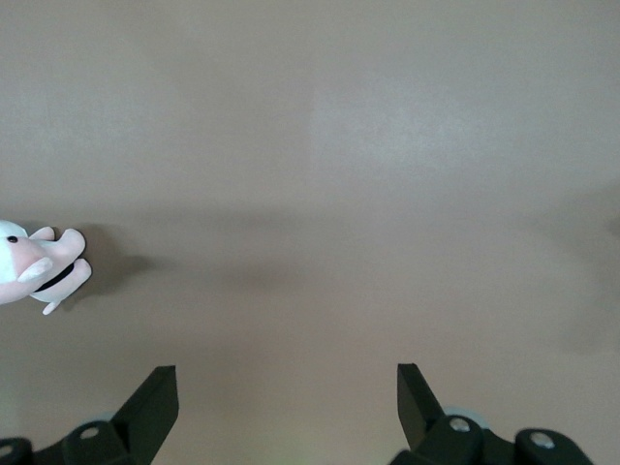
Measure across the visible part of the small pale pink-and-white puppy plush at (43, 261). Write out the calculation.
Actual size ≈ 12.0 cm
Edge pixels: (39, 300), (48, 227)
Size in pixels = √((48 − 39)² + (300 − 227)²) = 74 px
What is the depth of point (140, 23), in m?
0.562
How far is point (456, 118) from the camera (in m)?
0.558
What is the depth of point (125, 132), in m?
0.591
